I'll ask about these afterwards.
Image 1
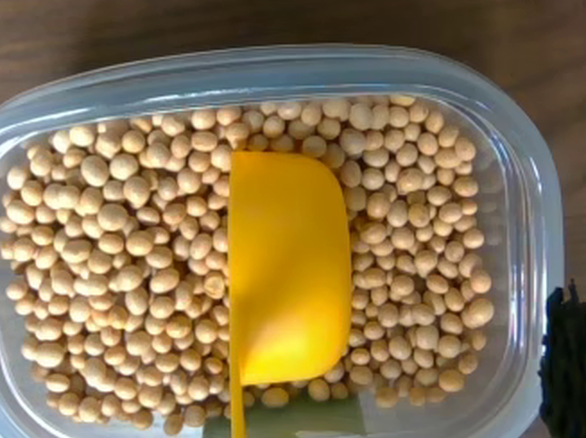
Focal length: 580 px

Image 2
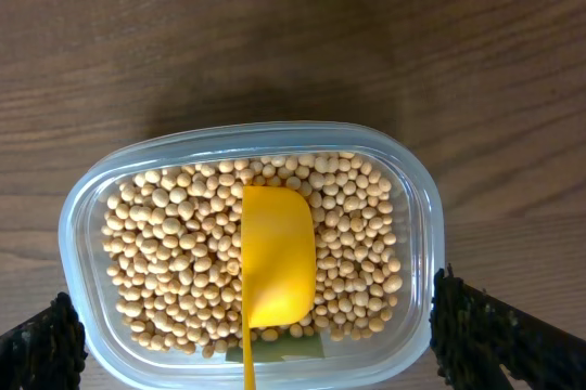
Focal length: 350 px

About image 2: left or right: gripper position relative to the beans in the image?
right
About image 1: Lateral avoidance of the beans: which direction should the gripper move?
right
